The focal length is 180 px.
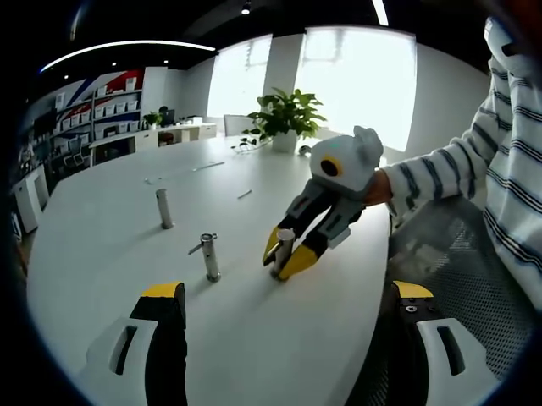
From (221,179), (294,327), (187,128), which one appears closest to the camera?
(294,327)

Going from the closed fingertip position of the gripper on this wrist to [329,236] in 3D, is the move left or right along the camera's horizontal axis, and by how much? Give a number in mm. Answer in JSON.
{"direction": "right", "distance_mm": 49}

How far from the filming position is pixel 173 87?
3678 mm

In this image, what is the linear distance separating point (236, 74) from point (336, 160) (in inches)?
158.99

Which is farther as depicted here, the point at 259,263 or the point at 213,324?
the point at 259,263

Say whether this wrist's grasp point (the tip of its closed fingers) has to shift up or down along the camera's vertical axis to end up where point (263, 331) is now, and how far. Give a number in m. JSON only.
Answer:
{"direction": "down", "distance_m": 0.065}

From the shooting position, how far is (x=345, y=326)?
15.6 cm

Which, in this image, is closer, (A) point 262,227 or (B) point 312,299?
(B) point 312,299

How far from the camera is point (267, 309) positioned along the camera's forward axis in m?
0.17

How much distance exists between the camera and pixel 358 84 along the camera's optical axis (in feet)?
6.33

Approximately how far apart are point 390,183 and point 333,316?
0.20 meters

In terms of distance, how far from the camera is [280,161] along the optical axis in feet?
2.40

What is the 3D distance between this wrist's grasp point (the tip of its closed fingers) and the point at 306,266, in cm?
8.0

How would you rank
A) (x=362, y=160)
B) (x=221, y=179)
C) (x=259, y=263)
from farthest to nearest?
(x=221, y=179) → (x=259, y=263) → (x=362, y=160)

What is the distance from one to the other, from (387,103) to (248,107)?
2.49 meters

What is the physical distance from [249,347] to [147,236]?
0.23 m

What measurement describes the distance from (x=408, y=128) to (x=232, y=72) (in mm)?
3563

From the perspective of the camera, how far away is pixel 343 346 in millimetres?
134

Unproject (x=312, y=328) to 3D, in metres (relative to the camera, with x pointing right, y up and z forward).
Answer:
(0.029, -0.127, 0.154)

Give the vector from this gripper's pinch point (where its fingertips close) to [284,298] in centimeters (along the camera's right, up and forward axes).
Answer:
(-0.2, -4.6, 7.1)

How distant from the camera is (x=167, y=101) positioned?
12.262 ft

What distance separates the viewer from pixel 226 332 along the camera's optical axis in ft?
0.45

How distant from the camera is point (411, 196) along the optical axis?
22.5cm

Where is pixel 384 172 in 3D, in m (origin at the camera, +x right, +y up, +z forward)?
(0.149, 0.052, 0.234)

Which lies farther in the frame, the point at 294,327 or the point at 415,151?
the point at 415,151

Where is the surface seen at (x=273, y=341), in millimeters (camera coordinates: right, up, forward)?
(-10, -130, 137)

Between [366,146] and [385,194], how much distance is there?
0.10 m
